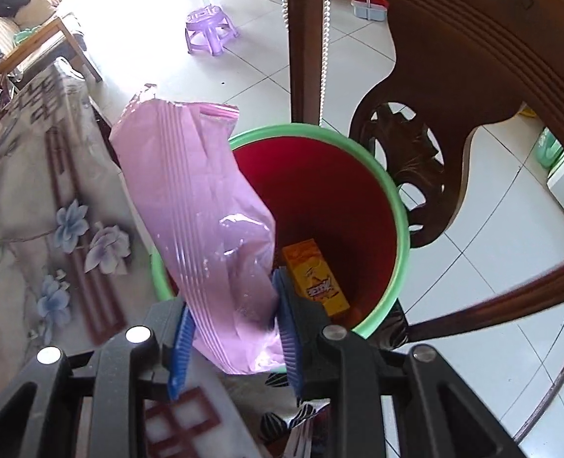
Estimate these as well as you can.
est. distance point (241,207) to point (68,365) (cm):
7.0
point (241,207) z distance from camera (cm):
9.3
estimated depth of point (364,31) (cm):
146.0
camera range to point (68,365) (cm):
6.0
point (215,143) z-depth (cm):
9.1
